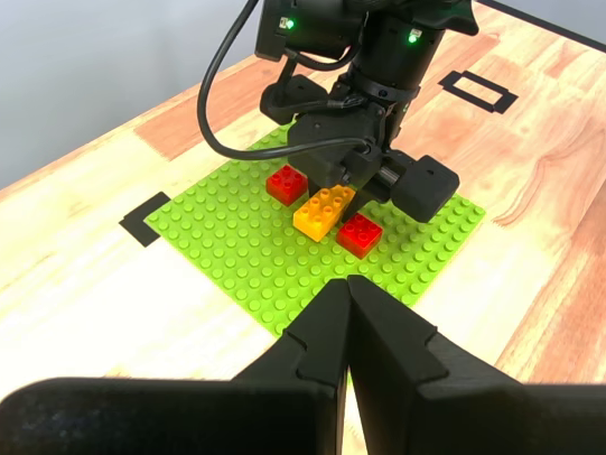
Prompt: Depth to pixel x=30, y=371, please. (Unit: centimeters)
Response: 34.6 cm.

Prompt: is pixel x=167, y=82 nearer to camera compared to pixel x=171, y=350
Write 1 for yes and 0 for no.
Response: 0

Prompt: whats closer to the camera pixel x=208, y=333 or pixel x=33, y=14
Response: Pixel x=208, y=333 is nearer the lens.

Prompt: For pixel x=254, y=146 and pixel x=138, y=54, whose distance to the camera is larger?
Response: Pixel x=138, y=54, it's more distant.

